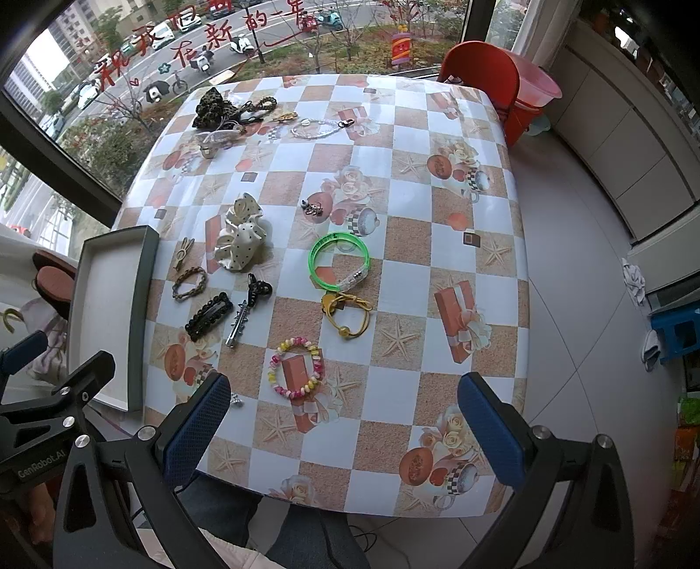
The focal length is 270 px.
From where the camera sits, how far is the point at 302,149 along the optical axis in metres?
0.393

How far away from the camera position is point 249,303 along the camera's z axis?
12.82 inches

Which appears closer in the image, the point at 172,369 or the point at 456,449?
the point at 456,449

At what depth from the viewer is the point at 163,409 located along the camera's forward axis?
1.005ft

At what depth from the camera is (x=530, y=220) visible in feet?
3.151

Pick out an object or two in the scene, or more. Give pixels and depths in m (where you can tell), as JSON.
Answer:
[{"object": "checkered table", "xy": [394, 272], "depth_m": 0.336}, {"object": "green bangle", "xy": [339, 261]}, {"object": "pastel bead bracelet", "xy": [295, 367]}, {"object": "grey tray", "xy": [139, 314], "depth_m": 0.322}]

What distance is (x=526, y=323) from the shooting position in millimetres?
299

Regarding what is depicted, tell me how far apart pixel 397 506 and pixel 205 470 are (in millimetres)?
260

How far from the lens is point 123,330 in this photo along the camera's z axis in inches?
13.04

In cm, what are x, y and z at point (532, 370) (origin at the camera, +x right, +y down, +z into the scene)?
(72.5, 27.4, 81.8)

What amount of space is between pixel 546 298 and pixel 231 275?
1.126 meters

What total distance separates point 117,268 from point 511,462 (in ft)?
1.822

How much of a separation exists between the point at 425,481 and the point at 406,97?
649 mm

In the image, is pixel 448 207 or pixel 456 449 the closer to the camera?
pixel 456 449

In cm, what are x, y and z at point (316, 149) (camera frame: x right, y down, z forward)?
(-4.3, -24.4, 39.1)

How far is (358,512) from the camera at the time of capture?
26.3cm

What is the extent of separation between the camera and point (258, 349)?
0.322m

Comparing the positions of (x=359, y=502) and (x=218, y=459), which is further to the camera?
(x=218, y=459)
